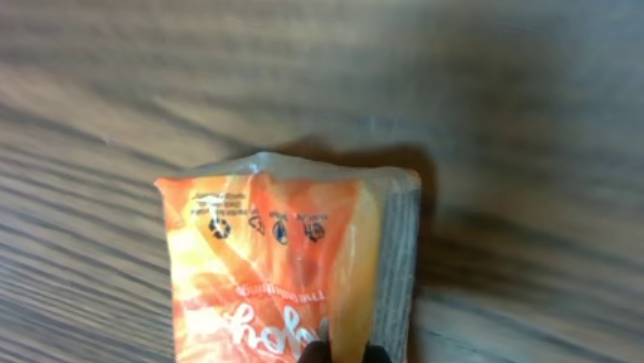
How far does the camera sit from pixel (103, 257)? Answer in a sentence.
The camera is separated from pixel (103, 257) by 140 mm.
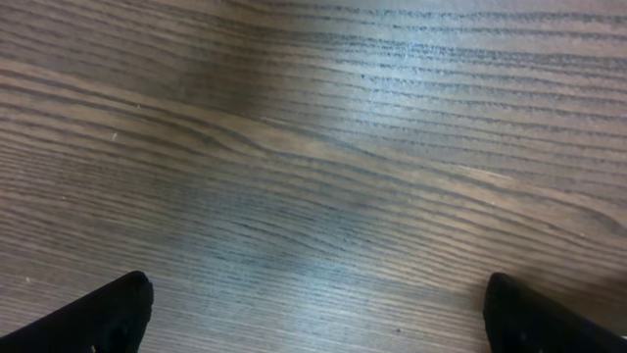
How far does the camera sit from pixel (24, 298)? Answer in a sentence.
The camera is separated from pixel (24, 298) by 180 mm.
